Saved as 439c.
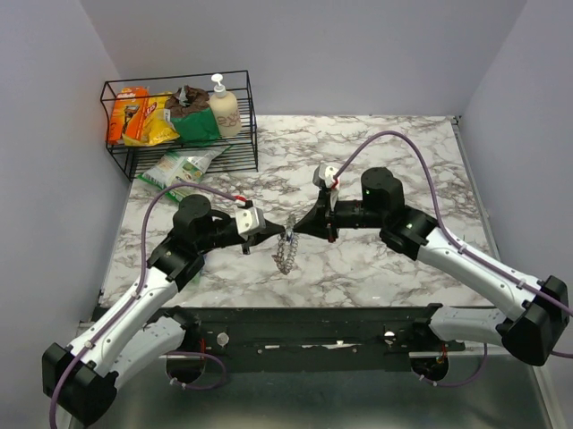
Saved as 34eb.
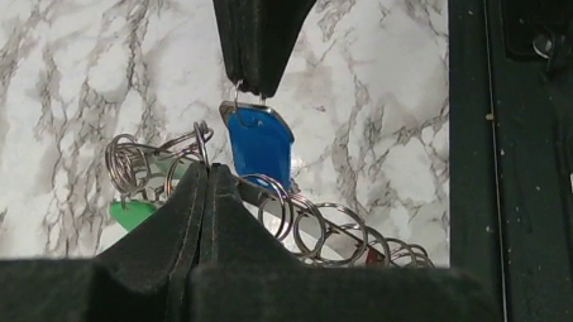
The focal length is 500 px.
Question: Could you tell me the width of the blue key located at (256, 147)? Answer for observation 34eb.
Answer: 2.0 centimeters

